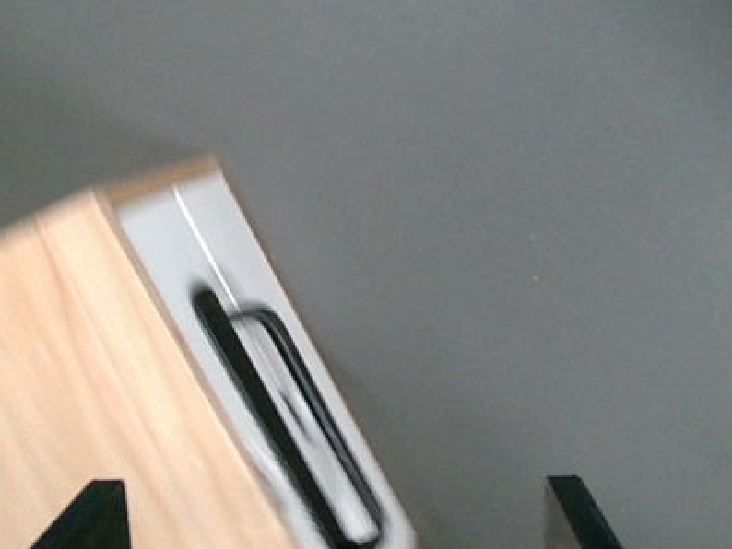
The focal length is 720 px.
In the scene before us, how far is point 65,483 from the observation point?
35.5 cm

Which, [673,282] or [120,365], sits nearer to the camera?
[120,365]

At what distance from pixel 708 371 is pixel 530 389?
137 millimetres

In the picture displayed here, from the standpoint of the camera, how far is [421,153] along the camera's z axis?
521 mm

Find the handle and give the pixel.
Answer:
(321, 413)

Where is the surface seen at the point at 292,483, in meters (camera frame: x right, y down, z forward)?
(-0.038, 0.109, 0.376)

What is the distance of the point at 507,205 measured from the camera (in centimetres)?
52.5

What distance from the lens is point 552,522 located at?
14.3 cm

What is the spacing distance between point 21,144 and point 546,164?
0.39m

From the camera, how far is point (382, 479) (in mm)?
573

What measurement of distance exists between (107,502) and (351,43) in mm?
419

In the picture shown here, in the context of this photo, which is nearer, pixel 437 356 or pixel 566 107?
pixel 566 107

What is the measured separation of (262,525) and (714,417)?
0.38 meters

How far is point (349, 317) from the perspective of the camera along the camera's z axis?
0.55 m

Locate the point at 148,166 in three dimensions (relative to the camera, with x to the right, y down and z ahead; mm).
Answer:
(-162, -81, 535)

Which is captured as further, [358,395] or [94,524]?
[358,395]

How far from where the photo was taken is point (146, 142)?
1.742ft

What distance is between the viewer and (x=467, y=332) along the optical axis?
549 millimetres
